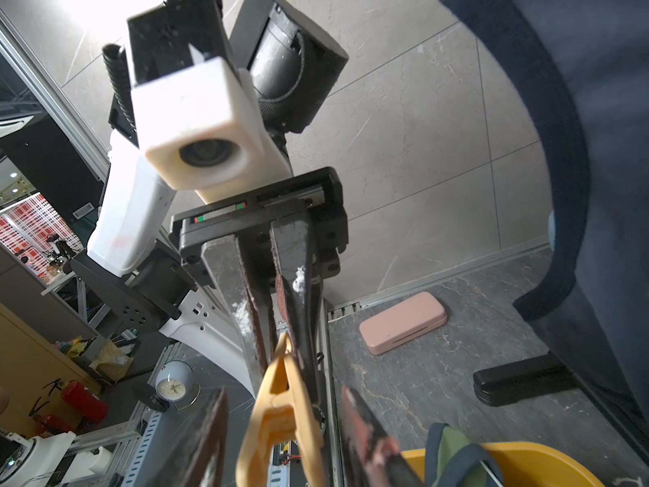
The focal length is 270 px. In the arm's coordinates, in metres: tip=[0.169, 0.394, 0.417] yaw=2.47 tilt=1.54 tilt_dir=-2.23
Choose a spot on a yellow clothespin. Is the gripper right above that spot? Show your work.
Yellow clothespin: at (288, 399)
Spot straight below the gripper: (291, 403)
Error right in the picture ≈ 0.000 m
Error up in the picture ≈ 0.002 m
Picture right, in the arm's axes = (cos(yaw), sin(yaw)) = (cos(2.47), sin(2.47)) = (-0.783, 0.622)
Picture up, in the arm's axes = (-sin(yaw), cos(yaw)) = (-0.622, -0.783)
Move = error right · picture right + error up · picture up = 0.000 · (-0.783, 0.622) + 0.002 · (-0.622, -0.783) = (-0.001, -0.002) m
New position = tip + move = (0.169, 0.394) + (-0.001, -0.002) = (0.168, 0.392) m
Distance to move = √((-0.001)² + (-0.002)²) = 0.002 m
Lined up (within 0.02 m)? 0.002 < 0.02, so yes
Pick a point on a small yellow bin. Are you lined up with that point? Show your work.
Small yellow bin: at (534, 465)
Spot straight below the gripper: (291, 403)
Error right in the picture ≈ 0.141 m
Error up in the picture ≈ 0.096 m (measured in the arm's xy plane; from this camera angle, the point appears below the landing spot)
Picture right, in the arm's axes = (cos(yaw), sin(yaw)) = (cos(2.47), sin(2.47)) = (-0.783, 0.622)
Picture up, in the arm's axes = (-sin(yaw), cos(yaw)) = (-0.622, -0.783)
Move = error right · picture right + error up · picture up = 0.141 · (-0.783, 0.622) + 0.096 · (-0.622, -0.783) = (-0.170, 0.013) m
New position = tip + move = (0.169, 0.394) + (-0.170, 0.013) = (-0.001, 0.407) m
Distance to move = √((-0.170)² + 0.013²) = 0.170 m
Lined up (within 0.02 m)? 0.170 ≥ 0.02, so no
